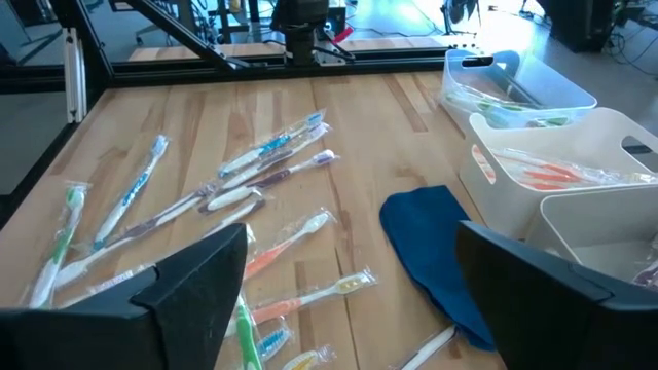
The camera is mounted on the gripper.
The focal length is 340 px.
### Would shifting the blue-and-white toothbrush at x=160, y=143 a little to the left in the picture bring it closer to the blue-accented toothbrush at x=312, y=121 there?
No.

### If the arm is centered on the blue-and-white toothbrush at x=160, y=143 and needs to be centered on the blue-accented toothbrush at x=312, y=121, does it move left or right in the camera view?
Right.

